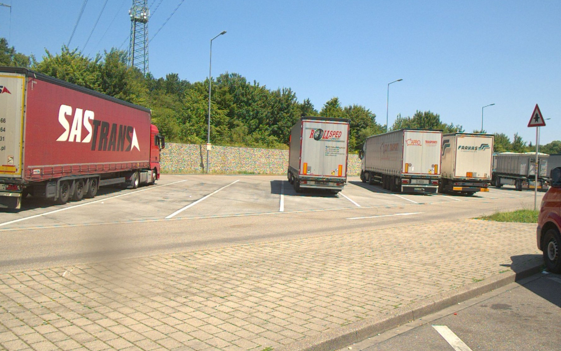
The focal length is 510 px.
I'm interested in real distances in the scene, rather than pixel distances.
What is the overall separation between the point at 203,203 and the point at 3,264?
13051 mm

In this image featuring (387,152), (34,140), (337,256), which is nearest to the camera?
(337,256)

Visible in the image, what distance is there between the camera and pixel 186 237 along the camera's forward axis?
11132 millimetres

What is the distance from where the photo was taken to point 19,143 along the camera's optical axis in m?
14.4

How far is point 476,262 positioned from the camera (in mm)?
8230

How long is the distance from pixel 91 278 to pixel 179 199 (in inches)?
601

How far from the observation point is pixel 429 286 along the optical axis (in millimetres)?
6460

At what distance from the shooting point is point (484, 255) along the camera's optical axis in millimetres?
8728

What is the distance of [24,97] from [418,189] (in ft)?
78.7

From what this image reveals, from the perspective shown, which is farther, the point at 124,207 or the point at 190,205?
the point at 190,205

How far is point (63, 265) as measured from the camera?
7.63 metres

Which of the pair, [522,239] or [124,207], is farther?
[124,207]

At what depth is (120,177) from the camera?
25.8 m

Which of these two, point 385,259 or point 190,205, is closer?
point 385,259

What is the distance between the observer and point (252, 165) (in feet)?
173

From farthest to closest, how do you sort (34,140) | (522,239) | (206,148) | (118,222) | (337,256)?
1. (206,148)
2. (34,140)
3. (118,222)
4. (522,239)
5. (337,256)

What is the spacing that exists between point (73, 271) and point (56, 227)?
7106 mm

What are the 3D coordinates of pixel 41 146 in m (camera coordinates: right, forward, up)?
(-7.14, 15.35, 0.82)

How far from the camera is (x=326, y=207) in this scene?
2103 centimetres

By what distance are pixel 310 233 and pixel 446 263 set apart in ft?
14.7

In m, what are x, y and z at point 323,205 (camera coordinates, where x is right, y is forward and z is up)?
(1.85, 21.85, -1.25)

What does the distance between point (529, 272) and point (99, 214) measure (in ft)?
40.6

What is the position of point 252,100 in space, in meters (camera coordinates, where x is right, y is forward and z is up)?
(-3.17, 57.48, 8.07)
